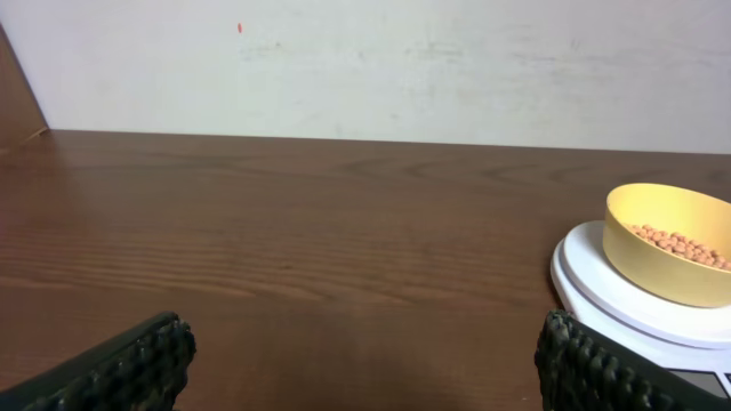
The pale-yellow bowl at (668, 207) closer than 80 cm to the fingertips? Answer yes or no.
Yes
What is the distance between the camera and the scale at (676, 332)? (in centimetres) Round it.
I'd estimate 26 cm.
left or right for the scale
Hmm, right.
